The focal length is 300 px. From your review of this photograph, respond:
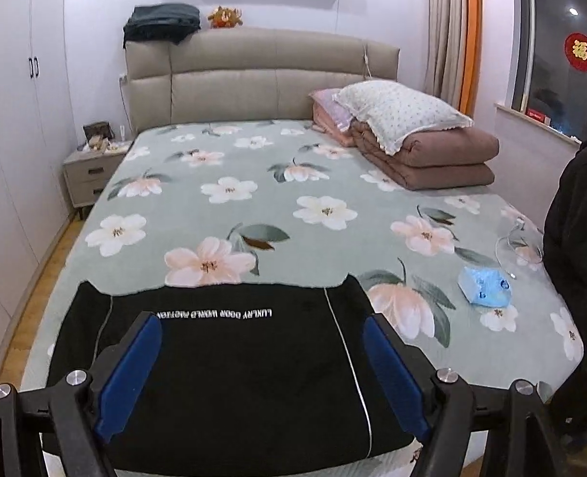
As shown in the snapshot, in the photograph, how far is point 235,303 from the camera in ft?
1.789

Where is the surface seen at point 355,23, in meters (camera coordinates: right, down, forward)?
(0.486, -1.546, 1.710)

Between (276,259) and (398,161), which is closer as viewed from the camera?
(276,259)

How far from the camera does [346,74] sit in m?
1.779

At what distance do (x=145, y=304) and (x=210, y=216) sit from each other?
40.1 centimetres

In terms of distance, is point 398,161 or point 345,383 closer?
point 345,383

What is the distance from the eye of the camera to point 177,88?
152.8 centimetres

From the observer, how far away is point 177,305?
0.518m

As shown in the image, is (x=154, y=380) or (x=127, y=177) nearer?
(x=154, y=380)

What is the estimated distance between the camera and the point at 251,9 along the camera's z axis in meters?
1.511

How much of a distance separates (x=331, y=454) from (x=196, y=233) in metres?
0.638

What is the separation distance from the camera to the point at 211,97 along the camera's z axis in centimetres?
161.0

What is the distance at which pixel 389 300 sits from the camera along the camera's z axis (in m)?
0.630

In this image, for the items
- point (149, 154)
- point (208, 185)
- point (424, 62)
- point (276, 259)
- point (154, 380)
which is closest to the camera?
point (154, 380)

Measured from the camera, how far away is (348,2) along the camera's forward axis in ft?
5.262

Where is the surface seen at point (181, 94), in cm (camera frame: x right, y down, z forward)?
(-66.4, -87.3, 155.1)

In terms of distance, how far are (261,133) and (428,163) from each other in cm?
92.5

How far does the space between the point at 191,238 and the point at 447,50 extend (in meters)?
2.217

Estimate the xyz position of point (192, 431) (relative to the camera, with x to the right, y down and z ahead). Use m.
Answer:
(-0.137, 0.277, 0.339)

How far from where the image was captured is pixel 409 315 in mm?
592

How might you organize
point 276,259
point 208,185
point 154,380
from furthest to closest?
point 208,185 > point 276,259 > point 154,380

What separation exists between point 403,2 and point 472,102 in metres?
0.944

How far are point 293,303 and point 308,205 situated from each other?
1.481 ft
